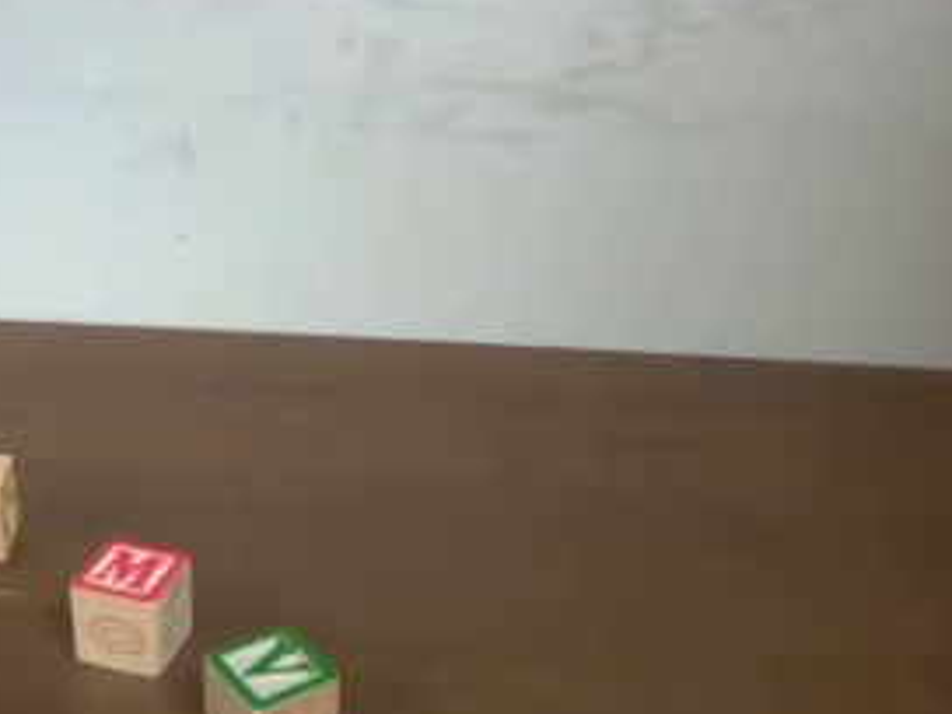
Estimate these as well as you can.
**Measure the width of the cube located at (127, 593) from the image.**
3.8 cm.

